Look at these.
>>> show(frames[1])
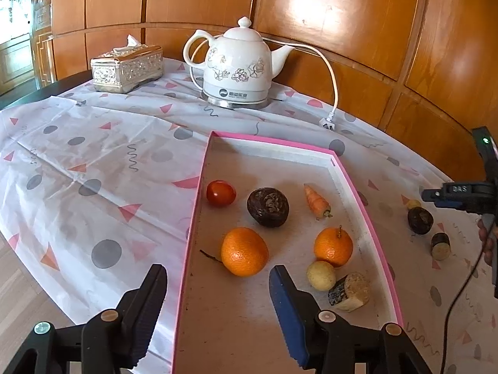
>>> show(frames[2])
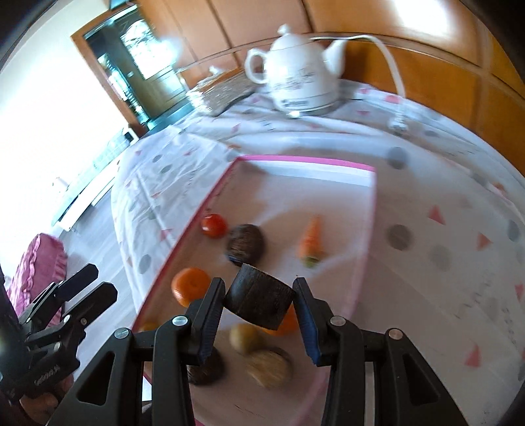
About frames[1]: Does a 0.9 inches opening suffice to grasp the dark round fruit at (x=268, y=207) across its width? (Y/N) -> N
